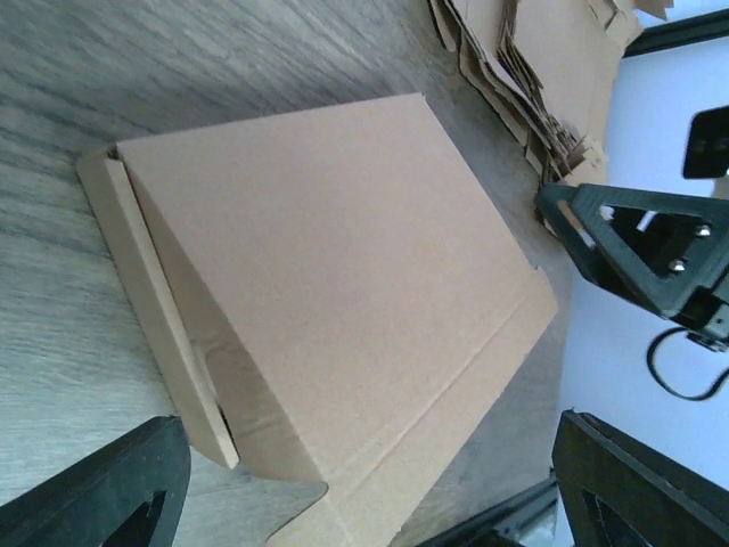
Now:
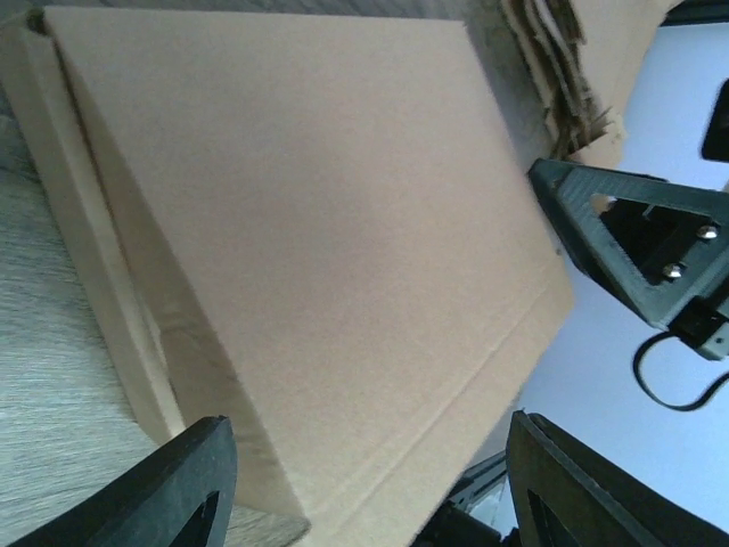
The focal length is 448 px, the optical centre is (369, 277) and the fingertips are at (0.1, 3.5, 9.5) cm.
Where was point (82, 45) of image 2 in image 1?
[141, 162]
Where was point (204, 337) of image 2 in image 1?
[236, 350]
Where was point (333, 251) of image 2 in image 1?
[326, 280]
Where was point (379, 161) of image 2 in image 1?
[359, 210]
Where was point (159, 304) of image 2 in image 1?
[202, 332]
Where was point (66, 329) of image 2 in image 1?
[134, 368]
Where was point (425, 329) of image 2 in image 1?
[410, 337]
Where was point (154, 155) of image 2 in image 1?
[193, 227]
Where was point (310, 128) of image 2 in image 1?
[301, 193]
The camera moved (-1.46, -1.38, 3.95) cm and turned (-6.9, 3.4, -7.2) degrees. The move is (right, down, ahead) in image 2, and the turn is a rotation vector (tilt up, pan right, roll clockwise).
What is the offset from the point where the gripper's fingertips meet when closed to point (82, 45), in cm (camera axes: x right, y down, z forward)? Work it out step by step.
Same point in image 1: (141, 162)
Lens distortion: small
With the camera's turn undone = (141, 162) rotated by (6.9, -3.4, 7.2) degrees = (117, 65)
Shift in x = 117 - 82 = 35 px
Pixels from centre = 117 - 369 = -252 px
Depth = (focal length * move right - pixels from centre * move ahead) / shift = (448 * (-1.46) - (-252) * 3.95) / 35 = (-654.08 - (-995.4)) / 35 = 341.32 / 35 = 9.8 cm
Right of the camera = (x - centre x) * depth / focal length = (82 - 369) * 9.8 / 448 = -6.3 cm
Down from the camera = (y - centre y) * depth / focal length = (45 - 277) * 9.8 / 448 = -5.1 cm
From the fingertips = (right, down, depth) - fingertips = (-6.3, -5.1, 9.8) - (0.1, 3.5, 9.5) = (-6.4, -8.6, 0.3) cm
Between the fingers? no
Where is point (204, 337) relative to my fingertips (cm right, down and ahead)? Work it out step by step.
Same point in image 1: (236, 350)
Lens distortion: small
With the camera's turn undone = (236, 350) rotated by (6.9, -3.4, 7.2) degrees = (203, 277)
Shift in y = 277 - 337 = -60 px
Pixels from centre = 277 - 277 = 0 px
Depth = (focal length * move down - pixels from centre * move ahead) / shift = (448 * (-1.38) - 0 * 3.95) / (-60) = (-618.24 - 0) / (-60) = -618.24 / (-60) = 10.3 cm
Right of the camera = (x - centre x) * depth / focal length = (204 - 369) * 10.3 / 448 = -3.8 cm
Down from the camera = (y - centre y) * depth / focal length = (337 - 277) * 10.3 / 448 = 1.4 cm
From the fingertips = (right, down, depth) - fingertips = (-3.8, 1.4, 10.3) - (0.1, 3.5, 9.5) = (-3.9, -2.1, 0.8) cm
Between the fingers? no
